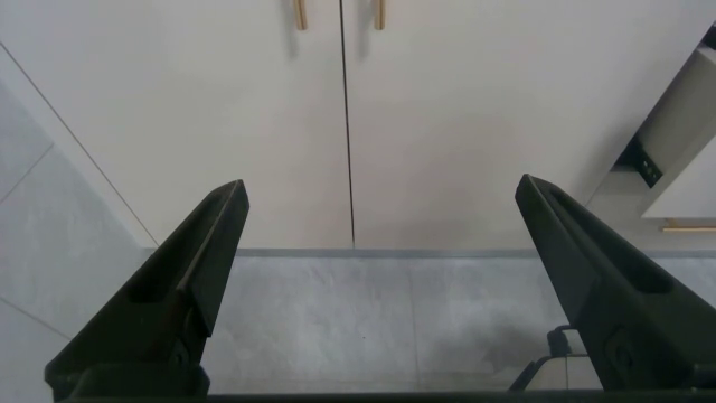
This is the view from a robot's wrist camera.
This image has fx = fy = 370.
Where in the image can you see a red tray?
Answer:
This photo doesn't show any red tray.
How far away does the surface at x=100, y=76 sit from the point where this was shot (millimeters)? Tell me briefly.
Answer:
The camera sees the surface at x=100, y=76 at a depth of 415 mm.
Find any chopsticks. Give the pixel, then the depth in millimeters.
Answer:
I can't find the chopsticks in this picture.
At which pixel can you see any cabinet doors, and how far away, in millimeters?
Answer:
x=354, y=112, 447 mm
